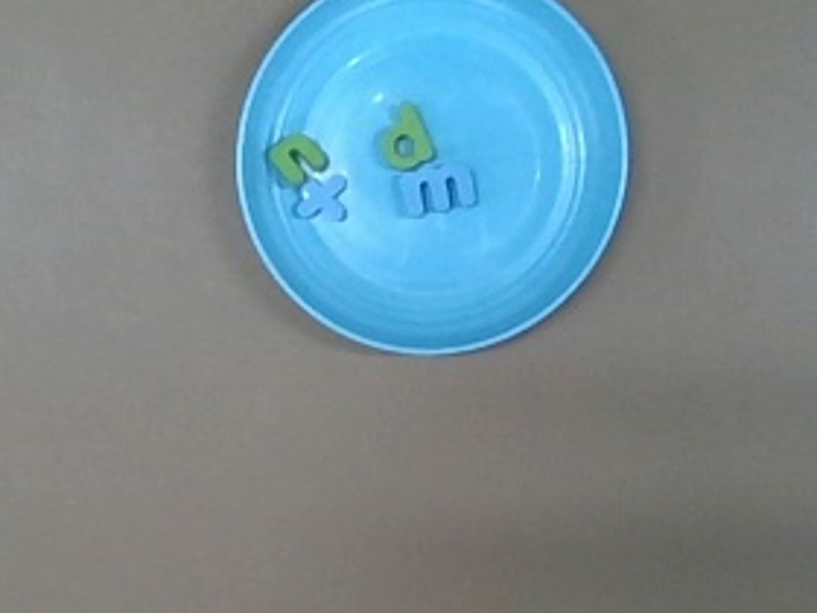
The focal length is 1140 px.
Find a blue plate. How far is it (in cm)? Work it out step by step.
Position in the image: (433, 115)
Endpoints: (237, 156), (625, 156)
Size in the image = 625 − 237 = 388 px
Physical size ≈ 19.9 cm
Distance from the camera = focal length × physical size ÷ size in the image = 1140 × 19.9 ÷ 388 = 58.5 cm
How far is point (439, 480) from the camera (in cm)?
62.2
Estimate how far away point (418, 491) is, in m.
0.623
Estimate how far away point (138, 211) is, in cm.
61.5
